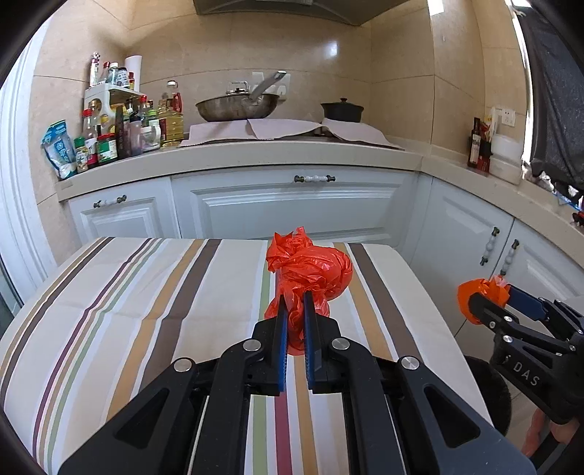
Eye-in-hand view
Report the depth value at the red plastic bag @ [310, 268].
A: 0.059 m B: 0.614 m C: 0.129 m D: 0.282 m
C
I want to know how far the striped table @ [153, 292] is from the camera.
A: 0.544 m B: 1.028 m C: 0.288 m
C
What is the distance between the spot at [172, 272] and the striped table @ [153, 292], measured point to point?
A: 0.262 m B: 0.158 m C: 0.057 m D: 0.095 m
C
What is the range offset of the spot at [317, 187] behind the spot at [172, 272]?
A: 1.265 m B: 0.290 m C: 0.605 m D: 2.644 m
B
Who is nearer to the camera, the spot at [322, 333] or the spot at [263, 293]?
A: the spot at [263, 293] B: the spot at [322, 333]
B
